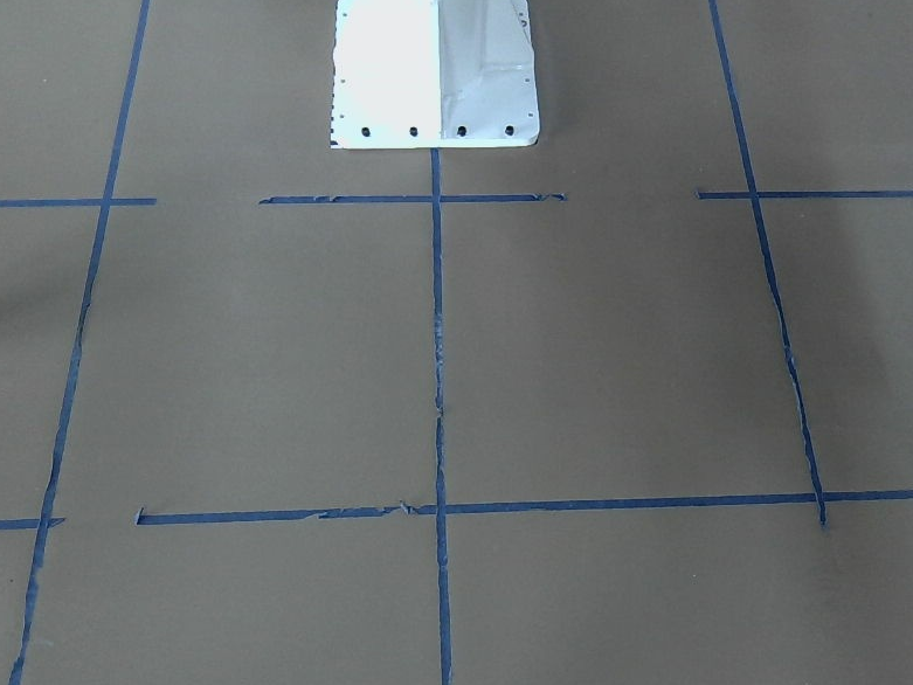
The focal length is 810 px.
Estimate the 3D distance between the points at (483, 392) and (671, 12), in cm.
65.7
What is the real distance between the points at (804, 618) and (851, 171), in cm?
59.5
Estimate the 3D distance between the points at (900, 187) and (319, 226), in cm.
73.8
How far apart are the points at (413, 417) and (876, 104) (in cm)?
76.7
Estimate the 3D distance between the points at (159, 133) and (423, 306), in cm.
42.1
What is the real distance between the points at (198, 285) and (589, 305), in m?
0.454
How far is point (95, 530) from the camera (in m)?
0.812
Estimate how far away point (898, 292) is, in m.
0.969
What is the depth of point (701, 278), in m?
0.968
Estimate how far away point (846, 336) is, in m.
0.941
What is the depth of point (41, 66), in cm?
105.7
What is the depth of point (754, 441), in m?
0.881
